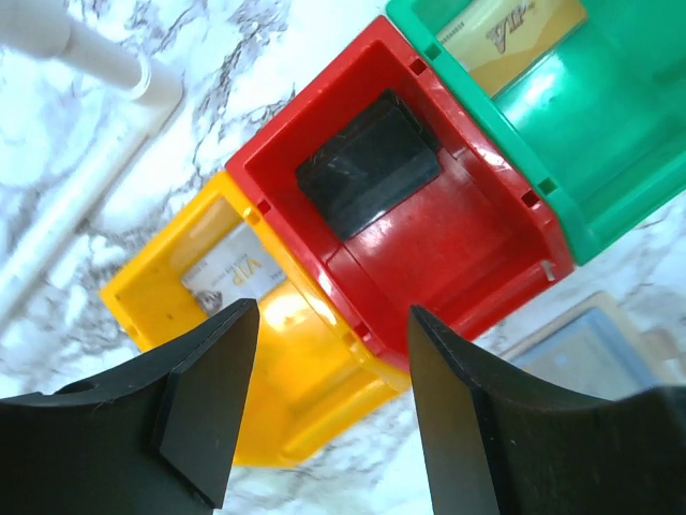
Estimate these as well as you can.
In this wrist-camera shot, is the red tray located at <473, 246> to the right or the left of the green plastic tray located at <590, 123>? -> left
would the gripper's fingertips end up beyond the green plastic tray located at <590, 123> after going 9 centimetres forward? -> No.
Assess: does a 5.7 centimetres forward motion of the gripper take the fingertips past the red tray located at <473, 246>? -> No.
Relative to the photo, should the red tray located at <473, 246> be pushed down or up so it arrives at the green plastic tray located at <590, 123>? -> up
